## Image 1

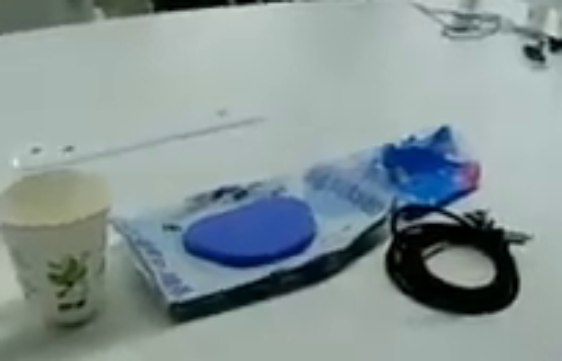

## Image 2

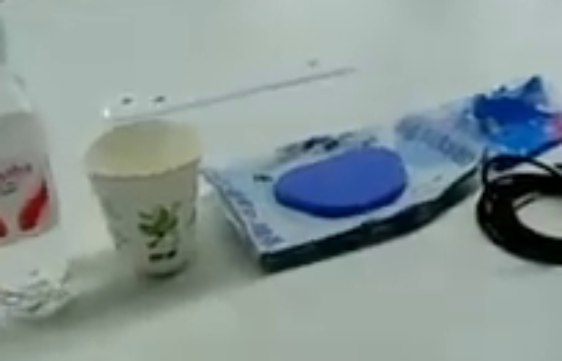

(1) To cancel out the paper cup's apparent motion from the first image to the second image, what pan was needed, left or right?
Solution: right
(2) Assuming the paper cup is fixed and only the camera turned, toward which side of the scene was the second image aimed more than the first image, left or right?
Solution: left
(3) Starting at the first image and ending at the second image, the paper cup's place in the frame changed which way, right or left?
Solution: right
